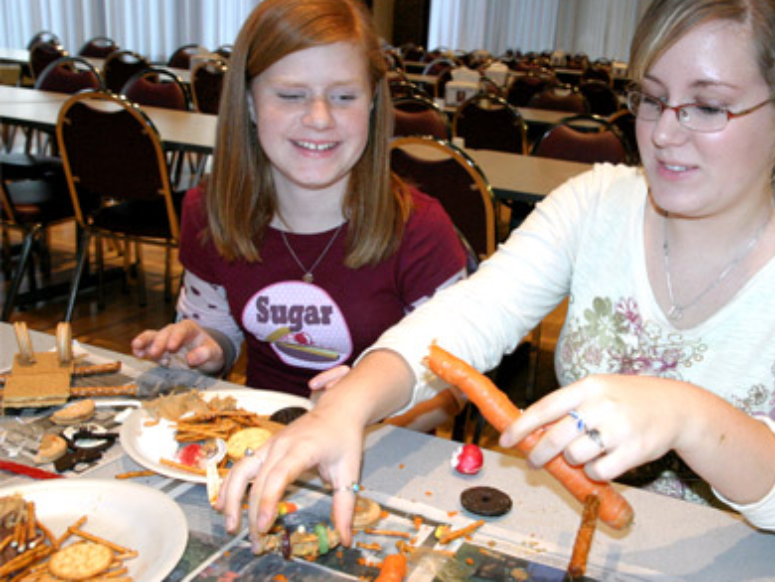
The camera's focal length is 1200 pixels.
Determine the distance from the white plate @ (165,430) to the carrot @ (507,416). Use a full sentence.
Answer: From the white plate @ (165,430) to the carrot @ (507,416) it is 0.361 m.
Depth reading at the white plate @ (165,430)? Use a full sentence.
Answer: From the lens, the white plate @ (165,430) is about 1.188 m away.
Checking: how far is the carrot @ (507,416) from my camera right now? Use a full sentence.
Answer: From the lens, the carrot @ (507,416) is about 1.049 m away.
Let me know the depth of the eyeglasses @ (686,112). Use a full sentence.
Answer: The camera sees the eyeglasses @ (686,112) at a depth of 1.176 m.
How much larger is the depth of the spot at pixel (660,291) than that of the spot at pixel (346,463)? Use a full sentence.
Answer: Behind the spot at pixel (346,463), at a greater camera distance, sits the spot at pixel (660,291), by 0.271 m.
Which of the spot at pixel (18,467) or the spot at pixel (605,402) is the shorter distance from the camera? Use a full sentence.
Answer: Depth-wise, of the spot at pixel (18,467) and the spot at pixel (605,402), the nearer is the spot at pixel (605,402).
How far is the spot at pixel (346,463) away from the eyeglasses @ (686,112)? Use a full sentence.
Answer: The eyeglasses @ (686,112) lies at a distance from the spot at pixel (346,463) of about 0.474 m.
